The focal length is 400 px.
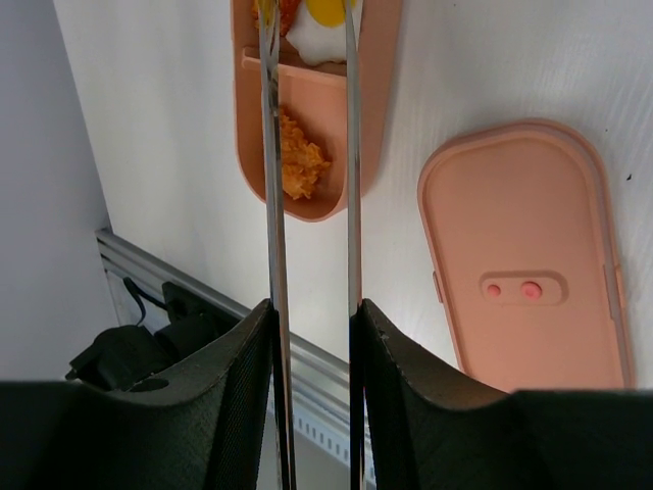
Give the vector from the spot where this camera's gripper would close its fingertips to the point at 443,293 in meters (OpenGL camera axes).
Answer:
(0.082, -0.010, -0.117)

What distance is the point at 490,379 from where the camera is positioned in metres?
0.272

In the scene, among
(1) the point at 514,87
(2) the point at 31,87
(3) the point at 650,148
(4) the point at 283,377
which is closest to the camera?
(4) the point at 283,377

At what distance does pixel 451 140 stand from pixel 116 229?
53.3 cm

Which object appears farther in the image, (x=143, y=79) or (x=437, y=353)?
(x=143, y=79)

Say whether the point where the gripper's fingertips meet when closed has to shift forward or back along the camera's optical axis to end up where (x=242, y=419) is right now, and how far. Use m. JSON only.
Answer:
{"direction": "back", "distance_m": 0.069}

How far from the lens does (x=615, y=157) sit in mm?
188

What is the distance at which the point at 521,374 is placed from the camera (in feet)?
0.836

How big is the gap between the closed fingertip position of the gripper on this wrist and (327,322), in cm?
22.5

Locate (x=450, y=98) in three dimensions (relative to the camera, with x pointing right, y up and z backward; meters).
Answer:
(0.071, 0.085, -0.227)

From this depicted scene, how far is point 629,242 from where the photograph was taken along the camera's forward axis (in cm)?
19.8

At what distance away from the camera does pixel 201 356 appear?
8.9cm

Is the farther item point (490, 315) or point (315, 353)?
point (315, 353)

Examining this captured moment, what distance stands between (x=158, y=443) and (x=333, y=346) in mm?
339

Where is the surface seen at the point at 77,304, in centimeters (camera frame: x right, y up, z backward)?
(-42.4, -9.6, -67.3)

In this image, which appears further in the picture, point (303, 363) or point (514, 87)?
point (303, 363)

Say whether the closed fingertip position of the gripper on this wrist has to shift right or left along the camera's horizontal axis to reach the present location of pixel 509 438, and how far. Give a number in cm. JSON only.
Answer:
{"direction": "right", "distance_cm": 2.1}

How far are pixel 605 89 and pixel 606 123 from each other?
0.015 metres

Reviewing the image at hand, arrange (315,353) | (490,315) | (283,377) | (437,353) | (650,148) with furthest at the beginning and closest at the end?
(315,353), (437,353), (490,315), (650,148), (283,377)

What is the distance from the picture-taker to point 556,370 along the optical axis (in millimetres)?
239

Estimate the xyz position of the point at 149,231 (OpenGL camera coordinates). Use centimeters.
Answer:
(-23.6, 2.3, -53.1)

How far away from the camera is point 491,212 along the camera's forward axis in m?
0.229

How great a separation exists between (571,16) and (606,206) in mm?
89

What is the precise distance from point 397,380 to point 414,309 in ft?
0.748

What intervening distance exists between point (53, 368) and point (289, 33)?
27.24 inches

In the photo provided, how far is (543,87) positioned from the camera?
196mm

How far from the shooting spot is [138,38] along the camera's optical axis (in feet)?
1.285
